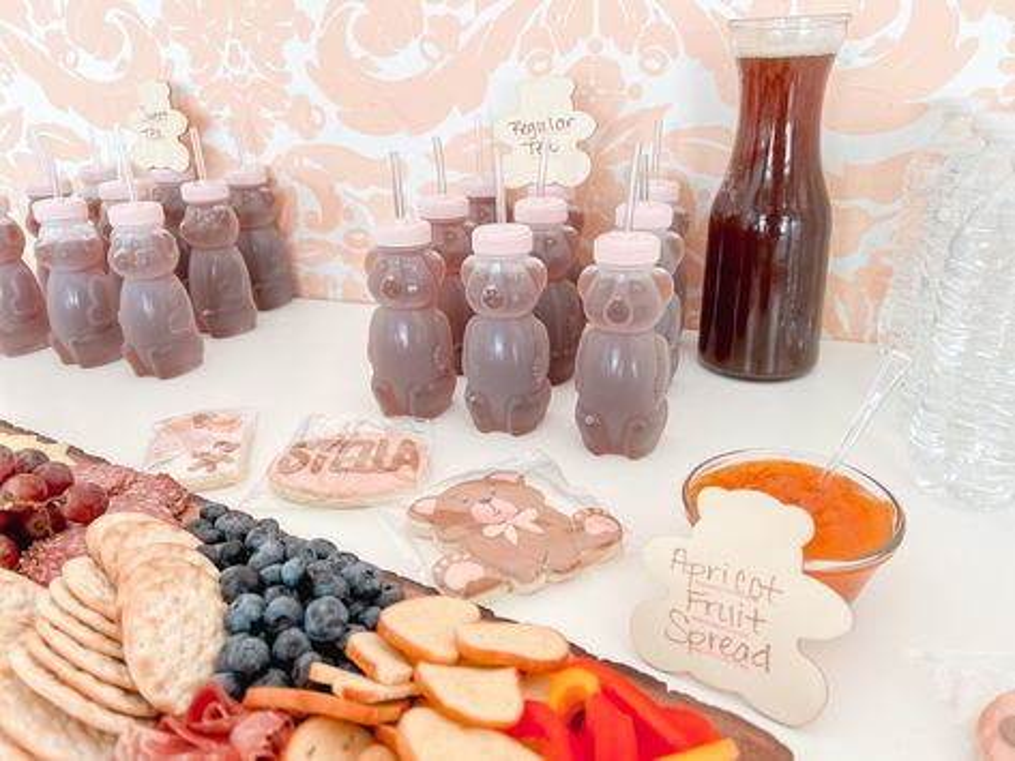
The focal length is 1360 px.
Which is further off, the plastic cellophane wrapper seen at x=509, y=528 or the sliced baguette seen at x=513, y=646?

Looks like the plastic cellophane wrapper.

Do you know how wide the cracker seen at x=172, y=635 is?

46 mm, roughly.

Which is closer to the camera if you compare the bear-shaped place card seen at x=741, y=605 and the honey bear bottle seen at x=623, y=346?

It's the bear-shaped place card.

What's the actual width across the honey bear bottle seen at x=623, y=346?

Somewhere near 53 mm.

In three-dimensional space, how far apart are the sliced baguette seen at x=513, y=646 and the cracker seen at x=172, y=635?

Looks like 157 mm.

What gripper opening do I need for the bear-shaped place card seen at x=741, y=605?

It's about 87 mm across.

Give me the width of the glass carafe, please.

About 78 mm, judging by the image.

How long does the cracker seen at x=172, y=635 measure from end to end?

68 mm end to end.

